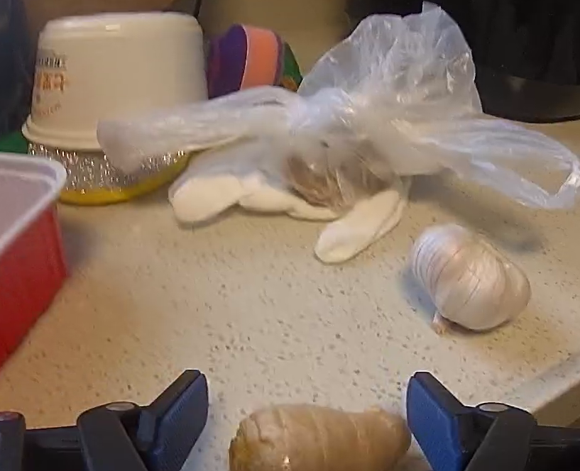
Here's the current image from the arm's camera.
Tell me the depth offset from the point at (275, 340) to the point at (77, 87). Reply in plain English. The additional distance from the camera to the point at (77, 87), beyond the point at (275, 340), is 3.1 inches.
Depth estimate for the point at (527, 435), please. Reply in plain English. Judging by eye, the point at (527, 435) is 3.2 inches from the camera.
depth from camera for the point at (37, 231)
Reply in plain English. The distance between the camera and the point at (37, 231) comes out to 8.5 inches.
For this image, is the point at (436, 235) less than 22 inches away from the camera? Yes or no? yes
How far into the scene is the point at (574, 284), counting from the camera? Reply in plain English. The image puts the point at (574, 284) at a depth of 10.2 inches.
So how far is the point at (275, 340) from the point at (527, 435)? Reply in plain English. distance from the point at (275, 340) to the point at (527, 435) is roughly 6.0 inches
